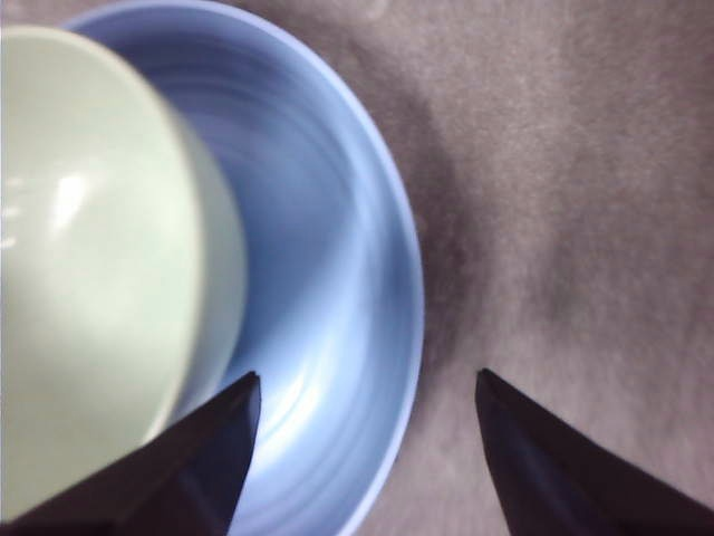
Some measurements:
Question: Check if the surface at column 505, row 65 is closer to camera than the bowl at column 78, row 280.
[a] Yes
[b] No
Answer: a

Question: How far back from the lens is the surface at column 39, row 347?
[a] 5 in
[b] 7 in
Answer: b

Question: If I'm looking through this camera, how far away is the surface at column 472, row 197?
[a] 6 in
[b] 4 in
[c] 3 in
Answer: a

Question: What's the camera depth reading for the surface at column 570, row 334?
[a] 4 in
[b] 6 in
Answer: b

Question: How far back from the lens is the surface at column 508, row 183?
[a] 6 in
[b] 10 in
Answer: a

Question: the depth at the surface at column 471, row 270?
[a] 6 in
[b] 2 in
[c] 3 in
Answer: a

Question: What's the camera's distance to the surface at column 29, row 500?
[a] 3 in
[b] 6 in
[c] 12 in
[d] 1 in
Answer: b

